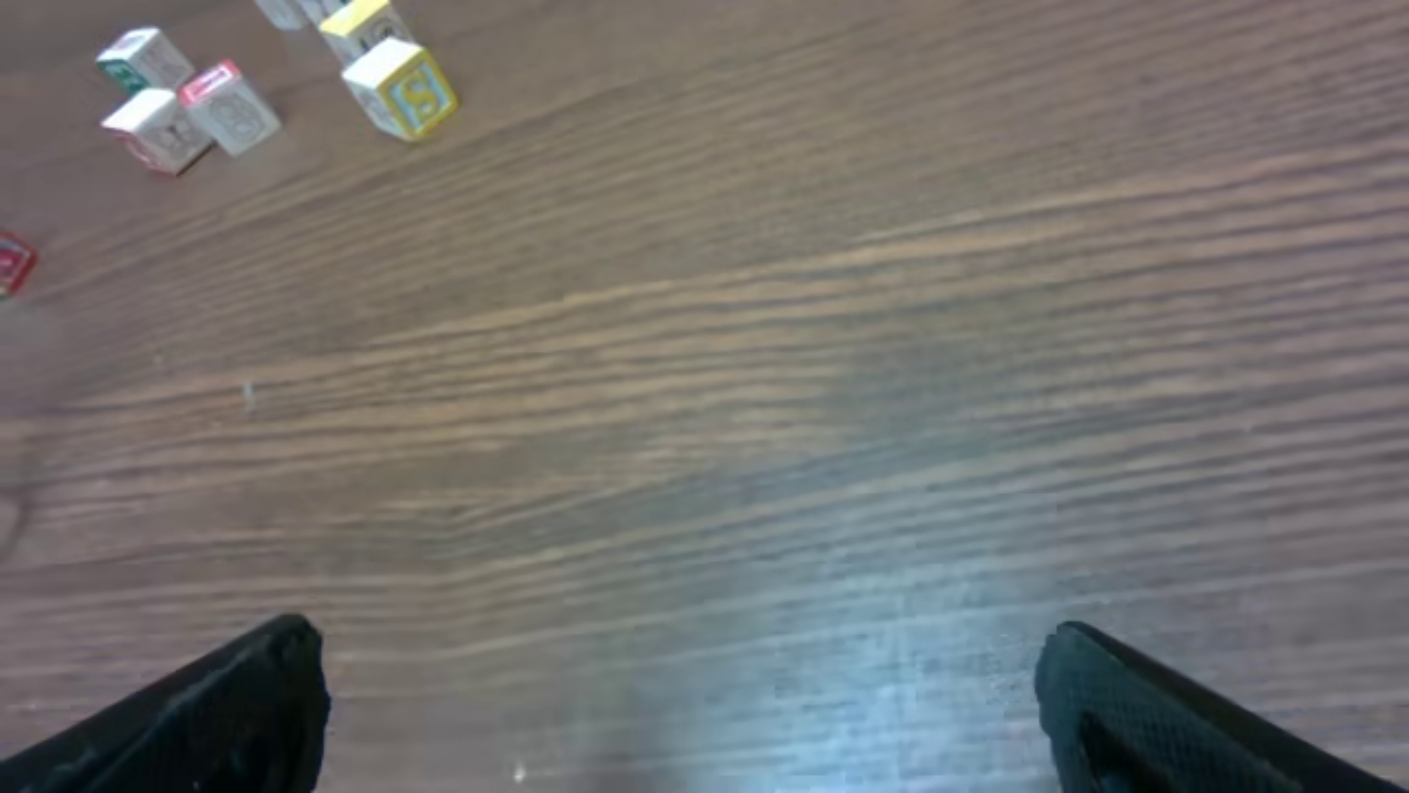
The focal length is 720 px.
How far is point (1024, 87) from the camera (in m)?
0.233
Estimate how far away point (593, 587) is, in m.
0.176
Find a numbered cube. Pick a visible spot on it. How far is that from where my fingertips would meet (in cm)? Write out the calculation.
Where the fingertips would meet: pixel (696, 655), depth ≈ 9.5 cm
Numbered cube: pixel (144, 64), depth ≈ 42.0 cm
Forward = object depth - fingertip depth = 42.0 - 9.5 = 32.5 cm
Right of the fingertips ≈ -32.9 cm
Down from the fingertips ≈ -23.0 cm
Total distance = √(forward² + right² + down²) = √(32.5² + (-32.9)² + (-23.0)²) = 51.6 cm
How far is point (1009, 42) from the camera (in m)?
0.248
